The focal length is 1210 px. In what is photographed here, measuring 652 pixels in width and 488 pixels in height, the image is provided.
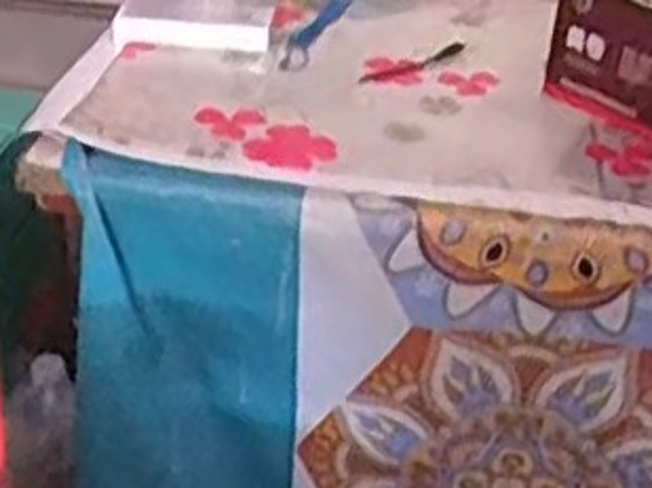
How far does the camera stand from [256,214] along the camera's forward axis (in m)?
0.793

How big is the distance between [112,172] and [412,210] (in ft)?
0.660

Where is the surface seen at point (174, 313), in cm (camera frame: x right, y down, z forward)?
(-10.9, 5.0, 85.7)

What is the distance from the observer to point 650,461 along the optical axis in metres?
0.858

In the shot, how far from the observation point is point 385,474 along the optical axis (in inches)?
35.40

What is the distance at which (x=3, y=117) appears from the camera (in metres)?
1.015

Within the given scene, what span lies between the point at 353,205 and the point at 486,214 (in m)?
0.084

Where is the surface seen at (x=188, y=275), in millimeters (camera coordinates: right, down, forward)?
(-96, 22, 837)

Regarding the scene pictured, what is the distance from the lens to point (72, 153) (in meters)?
0.806

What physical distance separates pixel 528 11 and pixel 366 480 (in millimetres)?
427

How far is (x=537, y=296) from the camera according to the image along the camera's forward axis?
796 mm

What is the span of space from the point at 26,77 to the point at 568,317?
0.541m

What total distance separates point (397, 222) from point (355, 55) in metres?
0.234

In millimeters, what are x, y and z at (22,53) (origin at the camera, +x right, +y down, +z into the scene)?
(-270, -170, 1060)

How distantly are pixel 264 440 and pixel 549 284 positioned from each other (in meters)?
0.253

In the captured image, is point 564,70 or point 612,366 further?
point 564,70

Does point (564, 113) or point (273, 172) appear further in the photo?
point (564, 113)

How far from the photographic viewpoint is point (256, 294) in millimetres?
836

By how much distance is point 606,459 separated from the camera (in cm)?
86.5

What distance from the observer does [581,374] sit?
0.829 m
